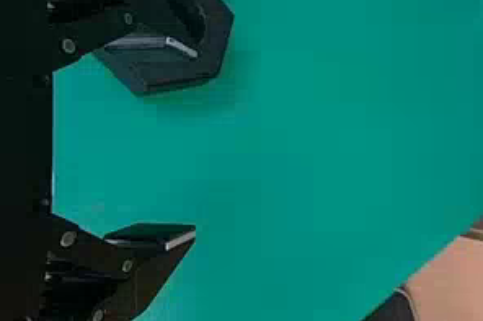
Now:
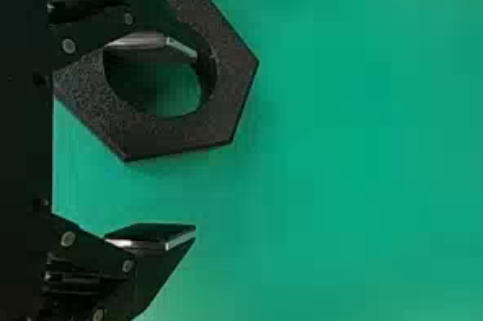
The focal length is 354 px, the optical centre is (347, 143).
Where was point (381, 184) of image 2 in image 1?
[334, 115]
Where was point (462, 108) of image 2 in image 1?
[400, 54]
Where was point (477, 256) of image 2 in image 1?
[413, 172]
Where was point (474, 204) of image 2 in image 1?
[410, 131]
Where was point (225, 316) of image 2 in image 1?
[222, 209]
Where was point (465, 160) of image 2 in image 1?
[403, 96]
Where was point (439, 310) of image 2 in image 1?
[383, 211]
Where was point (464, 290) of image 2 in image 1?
[402, 197]
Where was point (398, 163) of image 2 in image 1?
[347, 98]
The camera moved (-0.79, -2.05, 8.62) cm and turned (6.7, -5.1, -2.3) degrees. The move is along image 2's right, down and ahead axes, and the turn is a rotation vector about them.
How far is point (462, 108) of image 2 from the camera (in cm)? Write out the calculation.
Same point in image 1: (400, 54)
Lens distortion: small
With the camera's turn undone = (400, 54) rotated by (-6.7, 5.1, 2.3) degrees = (434, 99)
Disparity in x = 434 − 462 = -28 px
Pixels from centre = 434 − 347 = 87 px
Depth = (focal length × move right − pixels from centre × move ahead) / disparity = (354 × (-0.79) − 87 × 8.62) / (-28) = (-279.66 − 749.94) / (-28) = -1029.6 / (-28) = 36.8 cm
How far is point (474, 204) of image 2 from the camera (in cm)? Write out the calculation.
Same point in image 1: (410, 131)
Lens distortion: small
With the camera's turn undone = (410, 131) rotated by (-6.7, 5.1, 2.3) degrees = (443, 176)
Disparity in x = 443 − 474 = -31 px
Pixels from centre = 443 − 347 = 96 px
Depth = (focal length × move right − pixels from centre × move ahead) / disparity = (354 × (-0.79) − 96 × 8.62) / (-31) = (-279.66 − 827.52) / (-31) = -1107.18 / (-31) = 35.7 cm
